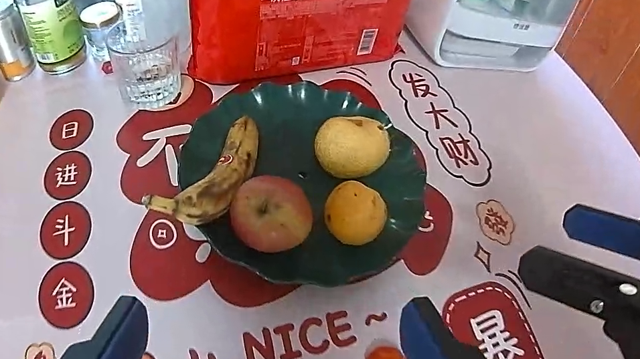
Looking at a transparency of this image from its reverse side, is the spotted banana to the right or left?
right

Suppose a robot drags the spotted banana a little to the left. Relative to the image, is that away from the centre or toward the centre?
away from the centre

